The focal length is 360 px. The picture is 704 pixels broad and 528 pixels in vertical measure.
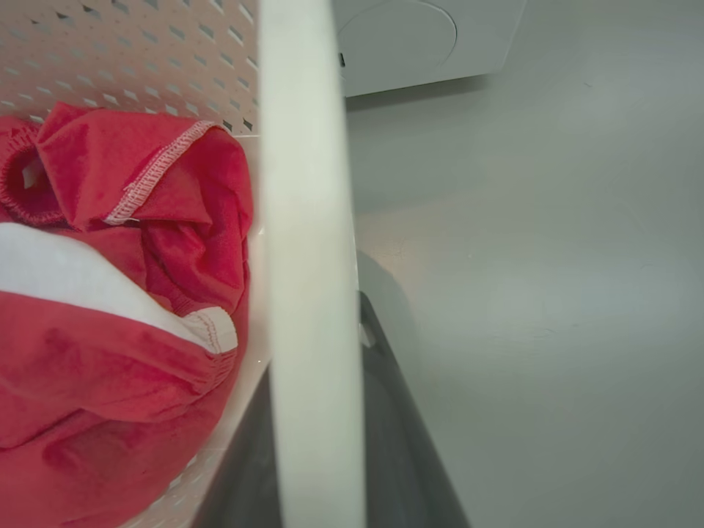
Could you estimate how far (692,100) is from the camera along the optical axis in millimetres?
242

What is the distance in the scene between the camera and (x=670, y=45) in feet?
0.87

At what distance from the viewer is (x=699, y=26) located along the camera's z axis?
0.28 metres

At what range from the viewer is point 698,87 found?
248 millimetres

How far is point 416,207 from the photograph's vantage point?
230 mm

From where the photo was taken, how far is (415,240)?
0.23 meters

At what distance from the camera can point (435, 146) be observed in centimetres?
23.6
